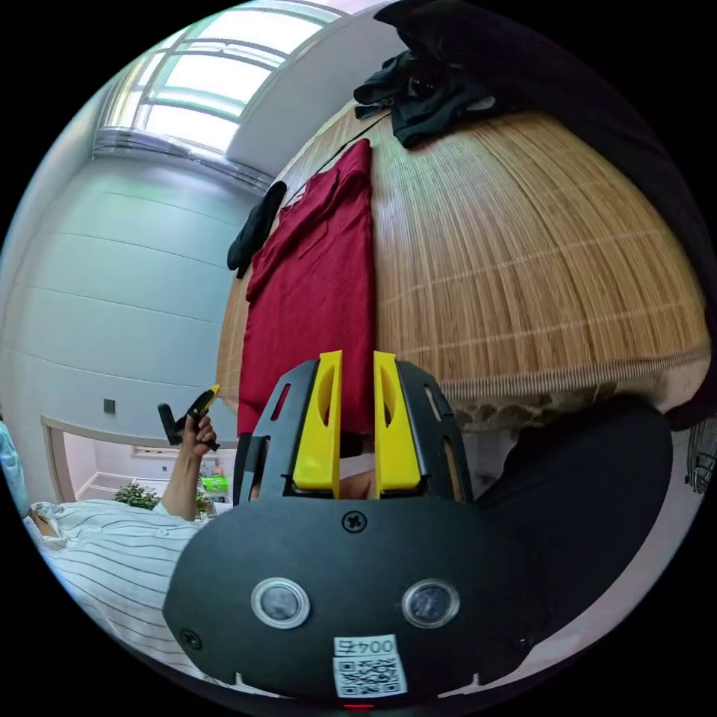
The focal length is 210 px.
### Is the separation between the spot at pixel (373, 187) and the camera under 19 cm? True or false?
false

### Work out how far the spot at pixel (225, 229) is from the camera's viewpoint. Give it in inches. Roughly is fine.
The camera is 67 in from the spot at pixel (225, 229).

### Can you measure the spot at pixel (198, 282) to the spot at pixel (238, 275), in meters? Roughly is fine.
Looks like 0.97 m.

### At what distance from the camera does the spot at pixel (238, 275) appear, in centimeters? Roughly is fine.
Depth: 105 cm.

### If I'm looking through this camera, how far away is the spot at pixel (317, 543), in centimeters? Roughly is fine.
Roughly 4 cm.

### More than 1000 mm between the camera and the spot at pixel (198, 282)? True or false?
true

